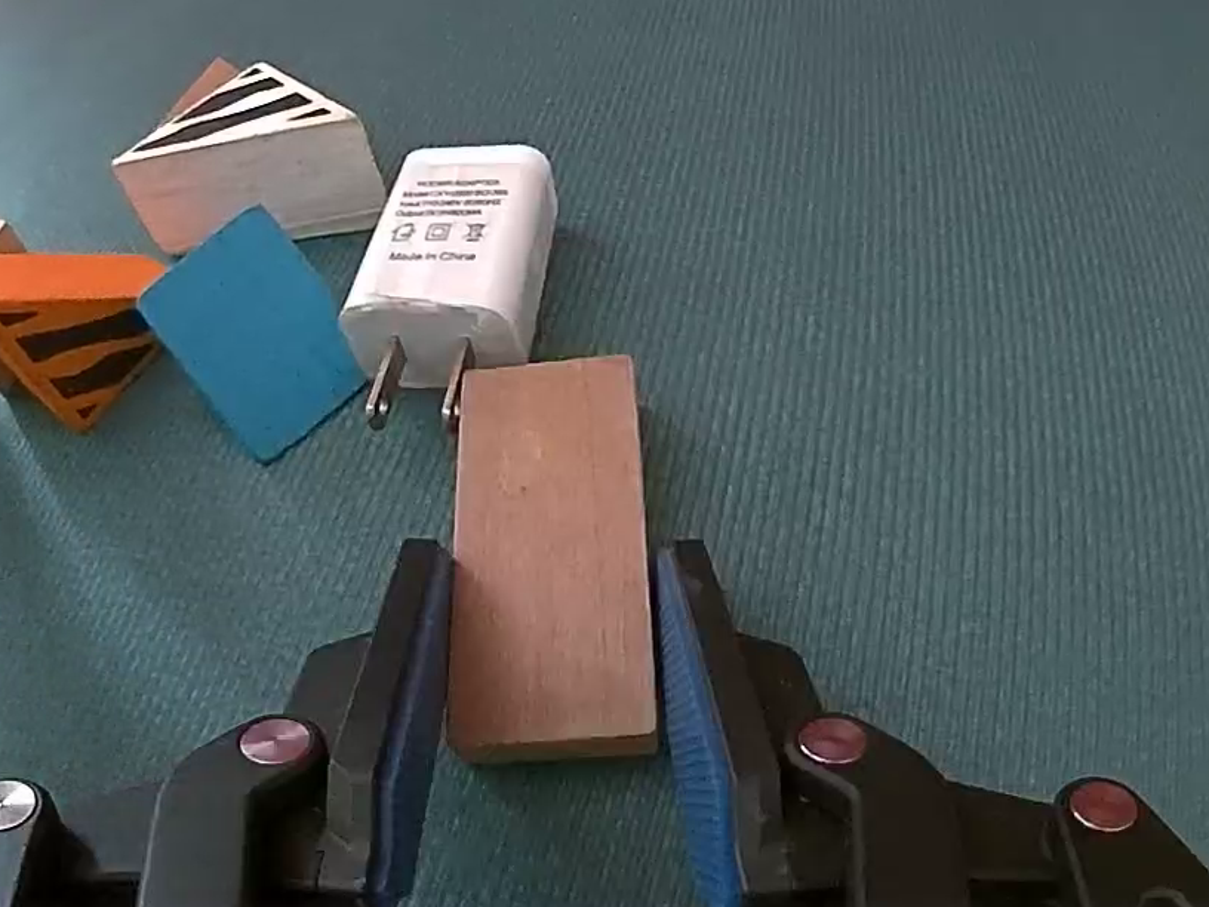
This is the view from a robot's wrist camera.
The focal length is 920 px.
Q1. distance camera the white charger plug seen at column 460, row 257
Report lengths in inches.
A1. 6.0 in

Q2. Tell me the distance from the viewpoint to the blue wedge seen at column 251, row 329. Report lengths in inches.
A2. 6.2 in

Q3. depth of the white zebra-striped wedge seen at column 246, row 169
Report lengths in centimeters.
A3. 18.0 cm

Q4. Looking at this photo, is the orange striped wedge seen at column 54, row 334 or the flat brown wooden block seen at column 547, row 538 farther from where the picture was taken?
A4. The orange striped wedge

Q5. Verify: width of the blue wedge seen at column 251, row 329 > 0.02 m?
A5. Yes

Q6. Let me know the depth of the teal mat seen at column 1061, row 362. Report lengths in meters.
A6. 0.143 m

